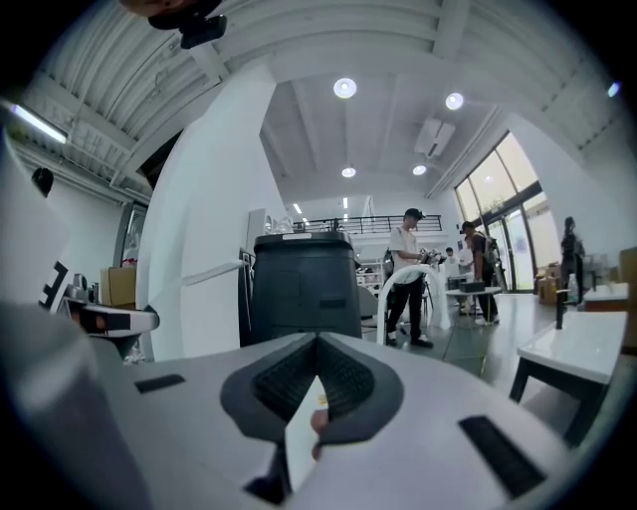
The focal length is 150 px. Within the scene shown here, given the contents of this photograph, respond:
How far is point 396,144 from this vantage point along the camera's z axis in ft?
13.25

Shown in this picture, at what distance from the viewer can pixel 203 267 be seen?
1.266 feet

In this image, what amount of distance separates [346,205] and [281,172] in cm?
302.5

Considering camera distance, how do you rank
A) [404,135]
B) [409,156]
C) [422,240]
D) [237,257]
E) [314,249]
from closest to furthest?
1. [237,257]
2. [314,249]
3. [404,135]
4. [409,156]
5. [422,240]

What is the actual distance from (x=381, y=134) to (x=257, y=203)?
4474 millimetres

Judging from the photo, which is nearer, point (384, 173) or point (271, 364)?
point (271, 364)

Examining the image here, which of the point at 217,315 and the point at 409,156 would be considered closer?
the point at 217,315

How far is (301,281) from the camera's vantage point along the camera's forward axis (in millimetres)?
661

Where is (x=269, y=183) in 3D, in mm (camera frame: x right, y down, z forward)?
(-1015, -1455, 2771)

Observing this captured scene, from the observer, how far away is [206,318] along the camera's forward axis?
37.2cm

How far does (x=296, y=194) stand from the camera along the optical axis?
5.99 meters

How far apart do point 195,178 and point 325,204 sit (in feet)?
20.03

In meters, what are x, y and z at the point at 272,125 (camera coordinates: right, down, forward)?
(-1.465, -4.049, 3.657)

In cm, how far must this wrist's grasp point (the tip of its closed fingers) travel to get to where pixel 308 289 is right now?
55.7

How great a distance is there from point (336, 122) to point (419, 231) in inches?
195.00

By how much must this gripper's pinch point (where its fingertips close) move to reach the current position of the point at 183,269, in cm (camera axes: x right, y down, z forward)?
(-36.1, -1.7, 21.7)

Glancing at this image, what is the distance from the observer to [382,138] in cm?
393.2

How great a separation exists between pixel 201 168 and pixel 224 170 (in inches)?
4.14

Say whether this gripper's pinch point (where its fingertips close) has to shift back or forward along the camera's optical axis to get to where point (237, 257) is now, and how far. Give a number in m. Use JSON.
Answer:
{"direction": "forward", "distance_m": 0.429}

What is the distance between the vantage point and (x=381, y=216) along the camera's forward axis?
568.4 cm

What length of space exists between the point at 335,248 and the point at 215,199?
52.8 centimetres

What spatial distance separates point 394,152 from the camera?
14.282ft

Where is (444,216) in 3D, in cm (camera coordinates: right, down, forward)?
(511.2, -161.3, 501.4)

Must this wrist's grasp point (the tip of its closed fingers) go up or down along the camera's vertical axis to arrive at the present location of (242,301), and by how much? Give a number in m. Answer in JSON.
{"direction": "down", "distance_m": 0.248}

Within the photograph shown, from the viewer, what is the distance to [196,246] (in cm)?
36.6

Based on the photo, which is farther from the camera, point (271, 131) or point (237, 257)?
point (271, 131)

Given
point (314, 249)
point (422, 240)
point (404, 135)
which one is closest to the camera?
point (314, 249)
